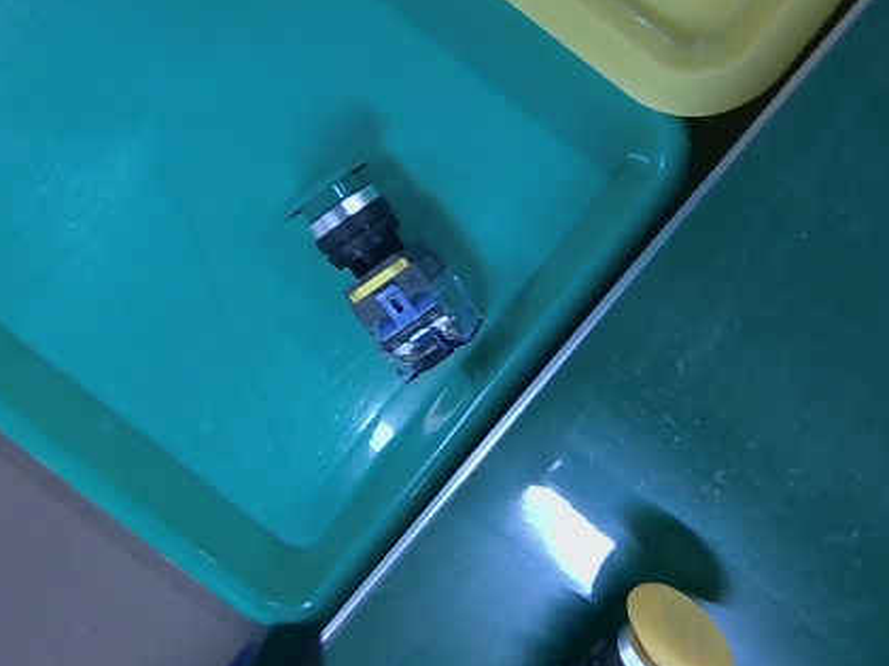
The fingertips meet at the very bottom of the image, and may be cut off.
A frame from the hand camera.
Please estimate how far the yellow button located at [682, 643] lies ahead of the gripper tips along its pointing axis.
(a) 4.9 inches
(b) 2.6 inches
(a) 4.9 inches
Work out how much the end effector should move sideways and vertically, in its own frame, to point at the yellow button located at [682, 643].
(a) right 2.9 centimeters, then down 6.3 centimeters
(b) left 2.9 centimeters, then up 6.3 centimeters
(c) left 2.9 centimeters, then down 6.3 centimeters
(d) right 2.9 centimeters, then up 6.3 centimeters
(a) right 2.9 centimeters, then down 6.3 centimeters
